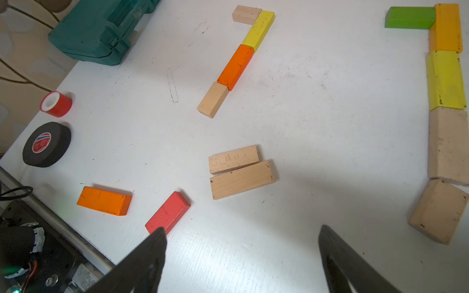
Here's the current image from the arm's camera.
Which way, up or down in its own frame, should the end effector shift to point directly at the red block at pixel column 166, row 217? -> In the gripper's own frame, the vertical direction toward the red block at pixel column 166, row 217 is down.
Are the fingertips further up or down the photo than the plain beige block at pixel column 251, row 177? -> The fingertips are further down in the photo.
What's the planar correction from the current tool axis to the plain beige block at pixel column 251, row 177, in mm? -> Go 19 millimeters to the right and 56 millimeters down.
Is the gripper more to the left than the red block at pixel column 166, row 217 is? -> no
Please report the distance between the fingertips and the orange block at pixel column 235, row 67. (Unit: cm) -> 28.4 centimeters, roughly.
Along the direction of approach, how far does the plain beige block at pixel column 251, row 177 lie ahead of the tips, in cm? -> Something like 12.7 centimeters.
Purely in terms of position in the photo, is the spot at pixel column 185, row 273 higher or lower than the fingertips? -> In the photo, the spot at pixel column 185, row 273 appears lower than the fingertips.
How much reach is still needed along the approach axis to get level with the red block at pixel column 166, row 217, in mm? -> About 105 millimeters.
